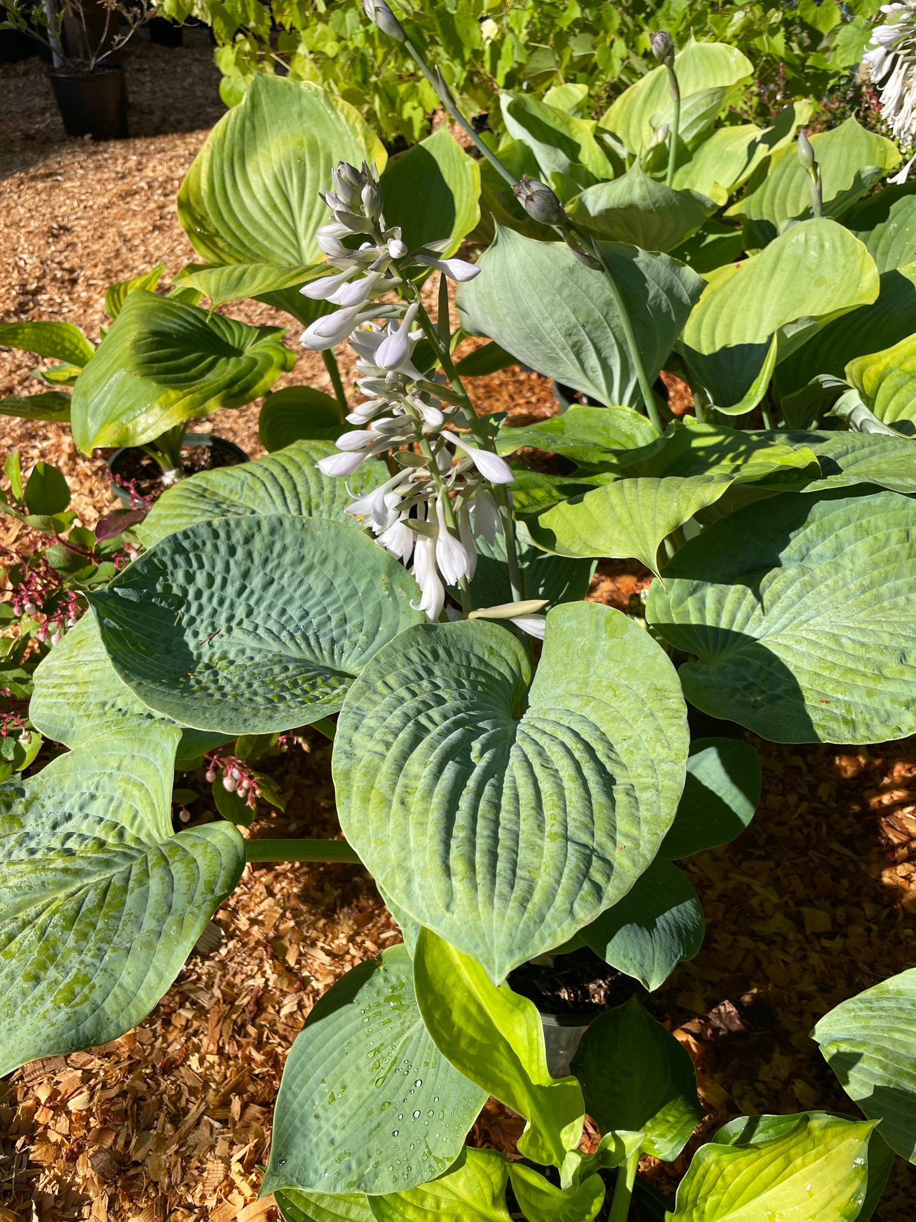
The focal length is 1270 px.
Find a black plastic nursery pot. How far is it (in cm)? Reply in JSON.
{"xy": [149, 468], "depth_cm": 165.7}
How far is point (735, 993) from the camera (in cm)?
116.5
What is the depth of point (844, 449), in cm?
106.5
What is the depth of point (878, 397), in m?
1.14
